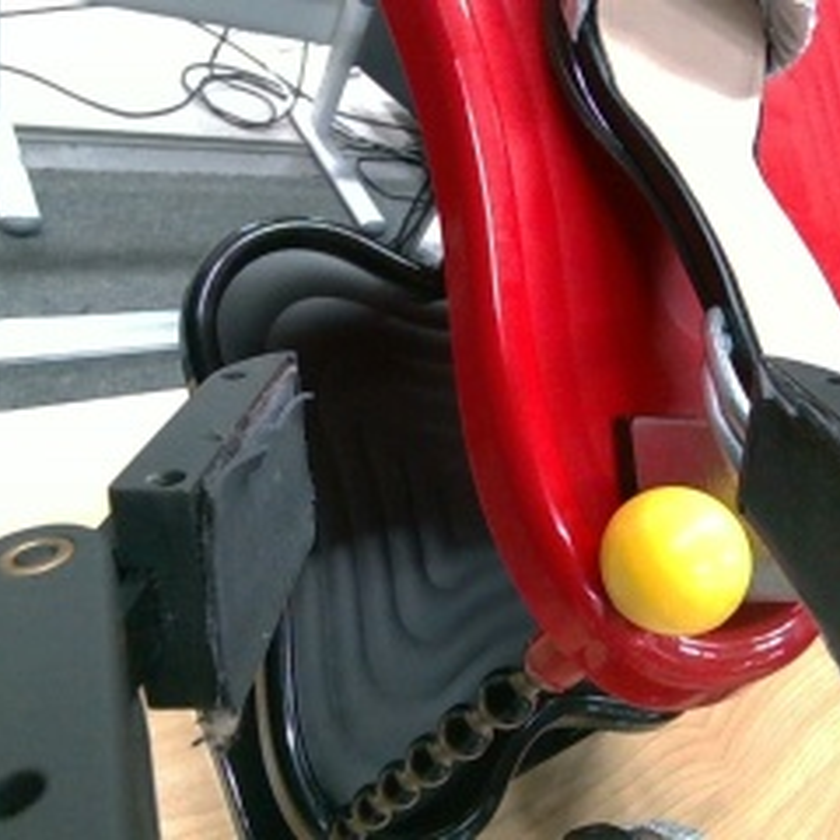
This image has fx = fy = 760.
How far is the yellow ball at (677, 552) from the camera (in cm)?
15.5
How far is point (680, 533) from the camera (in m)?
0.155
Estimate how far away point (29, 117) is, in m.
1.569
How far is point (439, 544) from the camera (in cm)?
39.6
